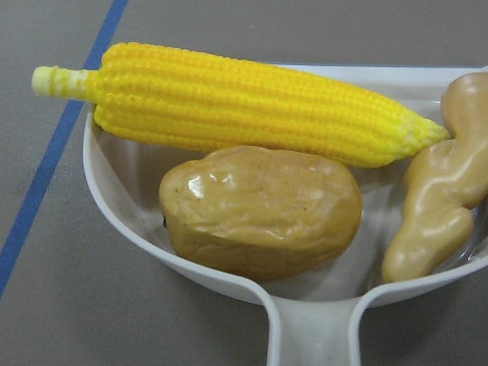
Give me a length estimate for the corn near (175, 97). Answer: Estimated 19.8cm.
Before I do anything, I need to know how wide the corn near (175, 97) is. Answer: Probably around 4.0cm.
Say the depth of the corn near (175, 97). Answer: It's 20.9cm away.
